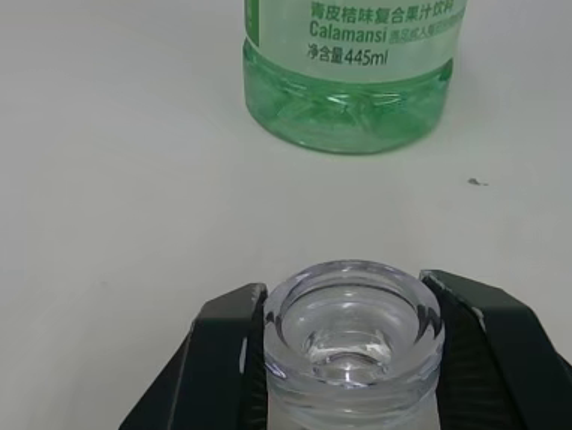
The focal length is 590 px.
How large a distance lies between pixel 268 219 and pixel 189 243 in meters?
0.02

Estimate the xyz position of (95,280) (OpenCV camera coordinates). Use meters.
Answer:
(-0.039, 0.013, 0.119)

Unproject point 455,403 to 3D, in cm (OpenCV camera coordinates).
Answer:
(2.5, 2.7, 8.3)

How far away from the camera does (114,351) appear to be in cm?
10.7

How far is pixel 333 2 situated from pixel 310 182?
4.3 centimetres

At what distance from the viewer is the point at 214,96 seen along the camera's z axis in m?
0.17

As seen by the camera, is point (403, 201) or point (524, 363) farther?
point (403, 201)

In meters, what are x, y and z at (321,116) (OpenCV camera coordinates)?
(0.009, -0.026, 0.156)

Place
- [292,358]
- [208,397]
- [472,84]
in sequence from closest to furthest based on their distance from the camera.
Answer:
[208,397]
[292,358]
[472,84]

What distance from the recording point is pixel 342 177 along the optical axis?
0.15 m

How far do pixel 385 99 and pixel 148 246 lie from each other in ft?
0.24

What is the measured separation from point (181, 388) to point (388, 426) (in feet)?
0.12

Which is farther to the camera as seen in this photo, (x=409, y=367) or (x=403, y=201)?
(x=403, y=201)

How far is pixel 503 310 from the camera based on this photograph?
7.7 cm

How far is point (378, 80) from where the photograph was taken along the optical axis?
0.15 metres

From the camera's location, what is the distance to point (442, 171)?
152 mm

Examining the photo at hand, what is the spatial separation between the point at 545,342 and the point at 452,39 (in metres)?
0.11

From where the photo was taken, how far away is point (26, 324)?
0.363 ft

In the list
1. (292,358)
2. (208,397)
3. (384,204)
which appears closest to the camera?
(208,397)

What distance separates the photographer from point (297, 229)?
13.4cm

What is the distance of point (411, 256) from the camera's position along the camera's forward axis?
0.422 ft

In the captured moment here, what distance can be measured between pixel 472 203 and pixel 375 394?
75mm
